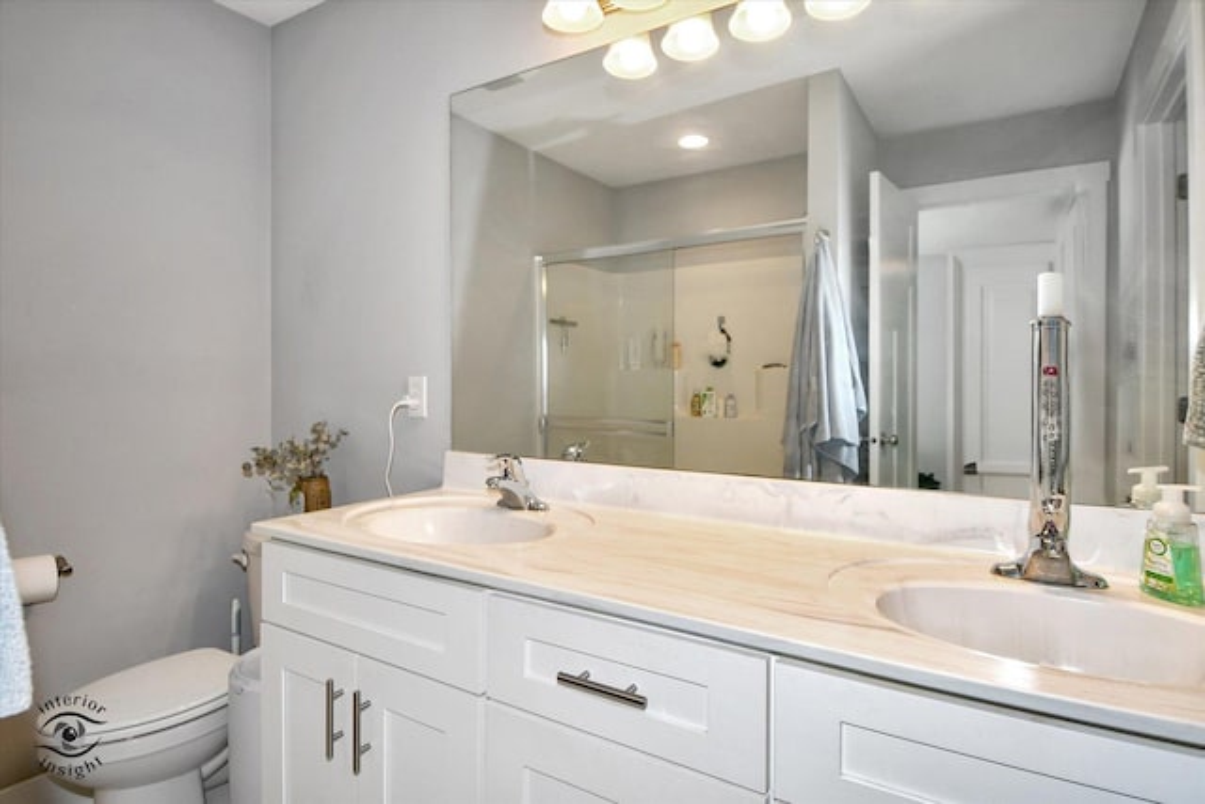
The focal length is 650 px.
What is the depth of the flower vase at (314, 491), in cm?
187.8
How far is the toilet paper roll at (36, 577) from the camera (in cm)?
147.5
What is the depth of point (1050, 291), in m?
0.917
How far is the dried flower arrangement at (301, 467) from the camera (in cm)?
190.7
